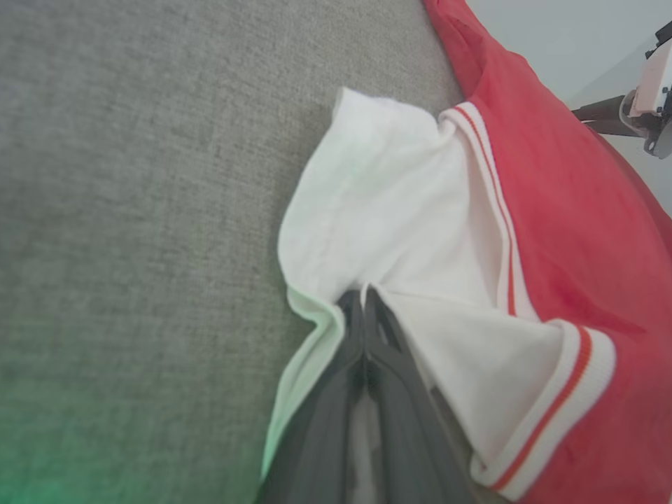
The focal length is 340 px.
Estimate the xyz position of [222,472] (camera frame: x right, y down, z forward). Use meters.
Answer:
(-0.021, 0.040, 0.065)

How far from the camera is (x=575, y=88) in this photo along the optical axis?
55.7 cm

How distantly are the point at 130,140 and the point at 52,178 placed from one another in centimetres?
1.6

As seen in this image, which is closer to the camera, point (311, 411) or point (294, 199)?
point (311, 411)

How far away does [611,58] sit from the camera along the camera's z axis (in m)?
0.501

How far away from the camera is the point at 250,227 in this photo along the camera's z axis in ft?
0.262

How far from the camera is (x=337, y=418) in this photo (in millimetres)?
63

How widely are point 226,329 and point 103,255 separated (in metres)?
0.026

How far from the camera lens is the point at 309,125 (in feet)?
0.317

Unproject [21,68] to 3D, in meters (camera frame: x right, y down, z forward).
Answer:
(-0.061, -0.035, 0.068)

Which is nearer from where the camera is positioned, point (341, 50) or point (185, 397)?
point (185, 397)

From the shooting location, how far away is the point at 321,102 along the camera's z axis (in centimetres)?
10.1

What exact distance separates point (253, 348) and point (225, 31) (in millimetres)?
83

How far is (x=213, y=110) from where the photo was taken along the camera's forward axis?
8.4cm

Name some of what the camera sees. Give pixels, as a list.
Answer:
- white sleeve [395, 209]

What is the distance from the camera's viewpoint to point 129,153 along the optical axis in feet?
0.238

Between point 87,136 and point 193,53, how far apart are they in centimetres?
3.4

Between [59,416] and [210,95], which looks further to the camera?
[210,95]
